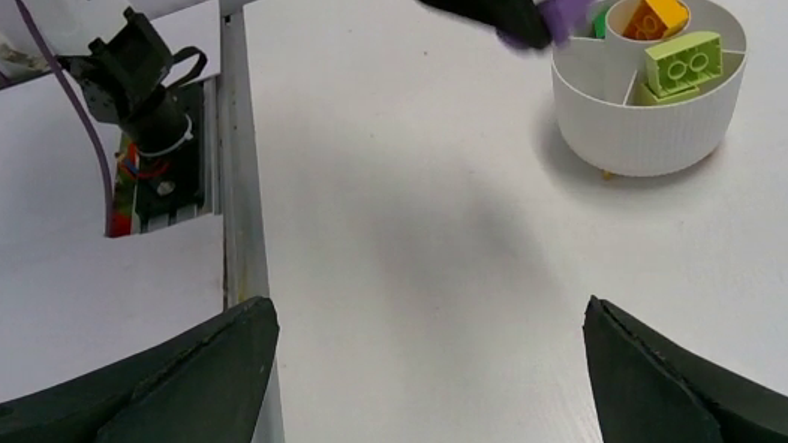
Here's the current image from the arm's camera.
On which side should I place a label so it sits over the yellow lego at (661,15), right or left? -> right
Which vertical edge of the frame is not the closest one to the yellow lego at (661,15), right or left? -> left
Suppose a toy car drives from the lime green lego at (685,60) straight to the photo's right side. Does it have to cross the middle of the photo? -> no
